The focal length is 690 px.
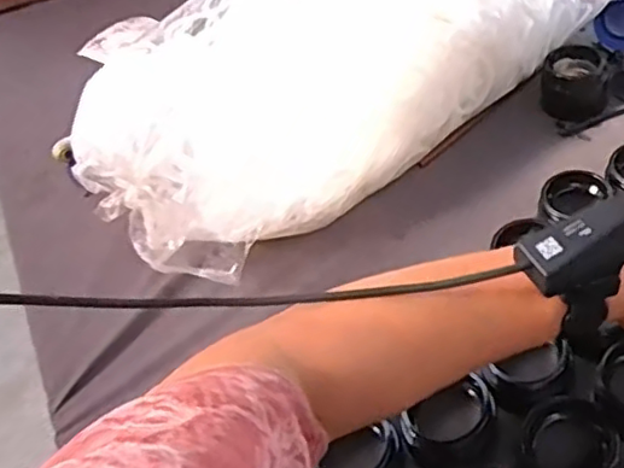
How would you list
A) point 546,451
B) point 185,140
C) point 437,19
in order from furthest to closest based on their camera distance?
point 185,140, point 437,19, point 546,451

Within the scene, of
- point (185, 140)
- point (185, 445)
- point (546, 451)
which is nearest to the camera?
point (185, 445)

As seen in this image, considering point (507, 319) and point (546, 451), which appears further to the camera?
point (546, 451)

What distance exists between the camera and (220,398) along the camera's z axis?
328 mm

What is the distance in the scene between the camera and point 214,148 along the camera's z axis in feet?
2.123

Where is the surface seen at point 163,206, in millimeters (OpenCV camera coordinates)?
(-125, -26, 638)

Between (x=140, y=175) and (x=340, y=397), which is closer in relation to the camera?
(x=340, y=397)

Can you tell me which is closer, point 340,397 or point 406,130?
point 340,397

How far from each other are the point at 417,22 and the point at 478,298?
0.320 meters

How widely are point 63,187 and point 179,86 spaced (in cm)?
22.2

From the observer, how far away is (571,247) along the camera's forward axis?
343 mm

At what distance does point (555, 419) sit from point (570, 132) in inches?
12.48

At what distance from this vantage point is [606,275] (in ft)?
1.188

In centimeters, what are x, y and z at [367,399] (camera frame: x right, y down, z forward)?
(3.1, 8.6, 37.2)

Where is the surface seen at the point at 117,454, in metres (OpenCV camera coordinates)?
(-0.072, 0.084, 0.297)

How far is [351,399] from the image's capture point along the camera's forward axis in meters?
0.366

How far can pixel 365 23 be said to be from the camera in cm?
61.0

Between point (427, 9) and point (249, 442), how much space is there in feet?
1.385

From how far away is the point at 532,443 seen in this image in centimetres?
44.7

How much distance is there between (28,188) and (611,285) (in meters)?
0.686

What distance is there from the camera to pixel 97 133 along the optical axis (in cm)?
69.8

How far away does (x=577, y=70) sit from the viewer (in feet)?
2.163

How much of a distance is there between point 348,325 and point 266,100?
333mm
